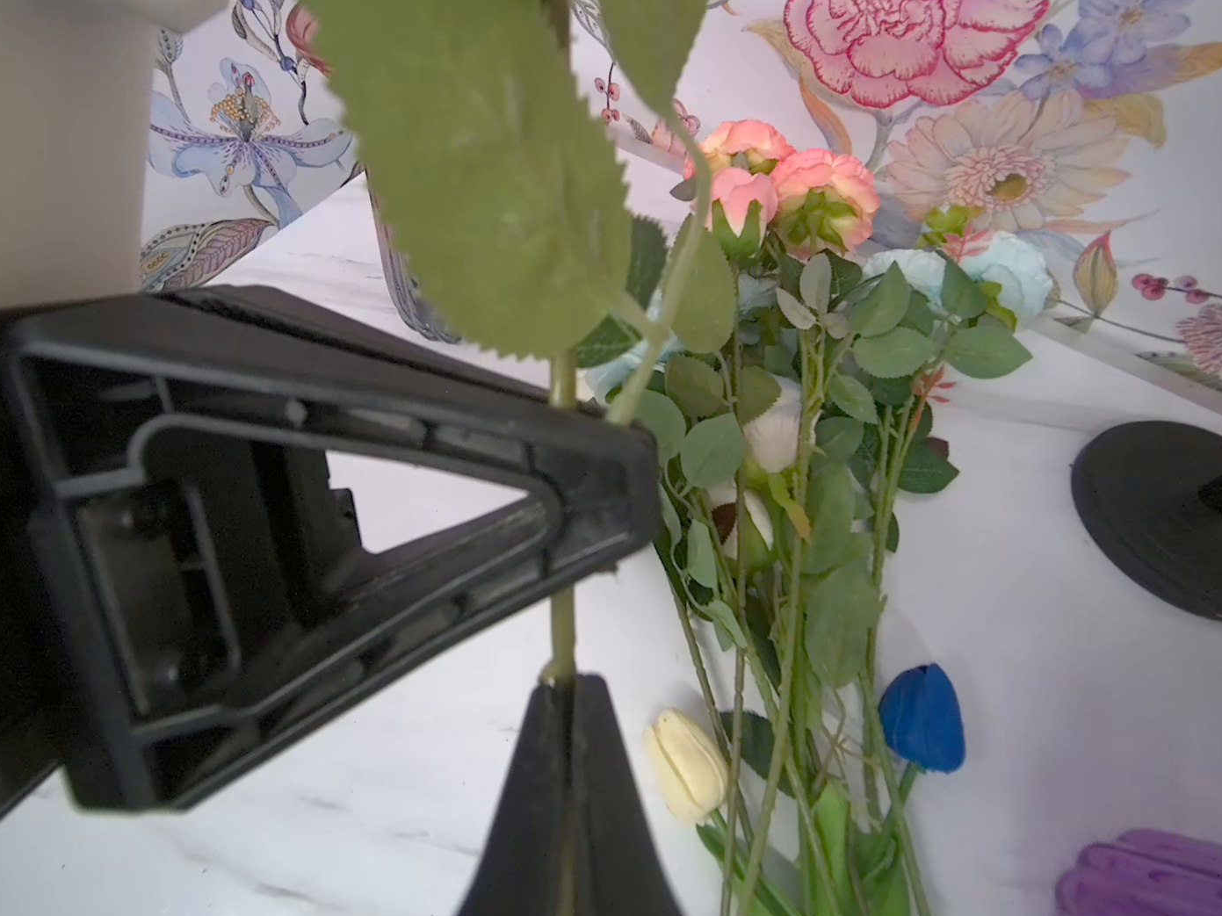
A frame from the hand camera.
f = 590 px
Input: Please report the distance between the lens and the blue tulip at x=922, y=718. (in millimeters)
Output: 273 millimeters
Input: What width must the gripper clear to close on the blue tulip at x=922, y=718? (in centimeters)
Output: 3.5 centimeters
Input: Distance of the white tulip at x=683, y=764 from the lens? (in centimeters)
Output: 27.3 centimeters
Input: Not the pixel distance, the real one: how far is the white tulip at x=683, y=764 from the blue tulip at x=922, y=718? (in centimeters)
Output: 11.3 centimeters
